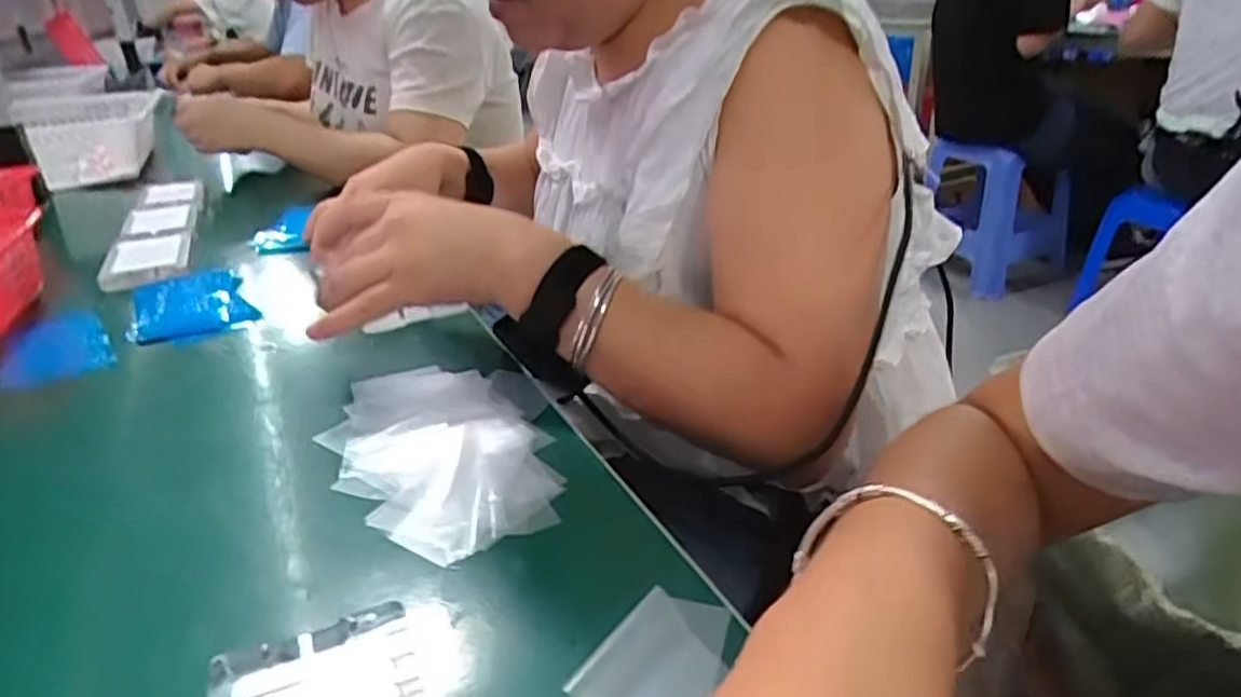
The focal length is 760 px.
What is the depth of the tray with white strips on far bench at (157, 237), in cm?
76.7
